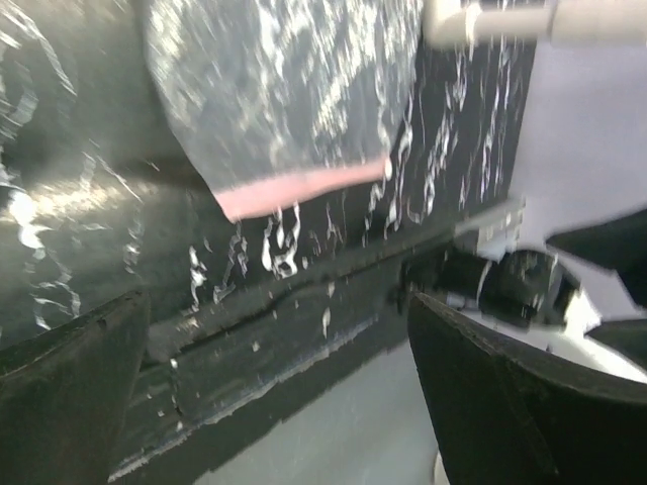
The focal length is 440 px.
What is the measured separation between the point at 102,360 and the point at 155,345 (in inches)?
7.43

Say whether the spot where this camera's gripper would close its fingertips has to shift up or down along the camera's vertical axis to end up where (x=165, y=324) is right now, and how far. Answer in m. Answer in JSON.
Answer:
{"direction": "down", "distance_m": 0.036}

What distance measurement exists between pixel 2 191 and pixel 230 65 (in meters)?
0.149

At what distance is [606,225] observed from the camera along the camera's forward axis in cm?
36.6

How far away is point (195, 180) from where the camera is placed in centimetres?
27.0

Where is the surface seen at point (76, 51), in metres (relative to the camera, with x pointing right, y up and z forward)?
(-0.119, 0.092, 0.199)

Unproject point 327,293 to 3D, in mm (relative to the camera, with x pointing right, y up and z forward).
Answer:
(2, -48, 416)

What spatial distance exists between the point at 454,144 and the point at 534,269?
16.8 cm

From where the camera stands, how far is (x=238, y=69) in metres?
0.274

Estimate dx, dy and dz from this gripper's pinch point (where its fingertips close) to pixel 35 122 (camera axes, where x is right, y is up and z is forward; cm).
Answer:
(-11.9, 7.6, 4.4)

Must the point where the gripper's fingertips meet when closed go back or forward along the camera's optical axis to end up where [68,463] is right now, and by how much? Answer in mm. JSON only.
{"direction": "back", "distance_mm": 59}

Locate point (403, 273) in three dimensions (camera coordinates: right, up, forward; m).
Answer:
(0.092, -0.036, 0.522)

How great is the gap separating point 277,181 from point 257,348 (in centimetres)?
13.9

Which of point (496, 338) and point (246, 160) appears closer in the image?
point (496, 338)

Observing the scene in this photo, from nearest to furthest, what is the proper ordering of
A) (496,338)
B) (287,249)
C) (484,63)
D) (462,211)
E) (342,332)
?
(496,338) → (287,249) → (342,332) → (484,63) → (462,211)

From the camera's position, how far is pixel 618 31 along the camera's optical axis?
0.327m

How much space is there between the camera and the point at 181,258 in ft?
0.907

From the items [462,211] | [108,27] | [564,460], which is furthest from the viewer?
[462,211]

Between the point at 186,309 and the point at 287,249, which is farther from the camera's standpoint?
the point at 287,249

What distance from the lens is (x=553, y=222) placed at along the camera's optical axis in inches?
30.19

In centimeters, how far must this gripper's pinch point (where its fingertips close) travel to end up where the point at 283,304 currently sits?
22.7

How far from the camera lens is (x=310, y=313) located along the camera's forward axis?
405 millimetres

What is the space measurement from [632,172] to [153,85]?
0.698 m

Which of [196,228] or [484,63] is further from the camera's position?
[484,63]

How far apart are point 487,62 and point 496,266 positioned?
0.811ft

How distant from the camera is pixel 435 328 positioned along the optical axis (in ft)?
0.409

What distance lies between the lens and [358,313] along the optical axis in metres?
0.468
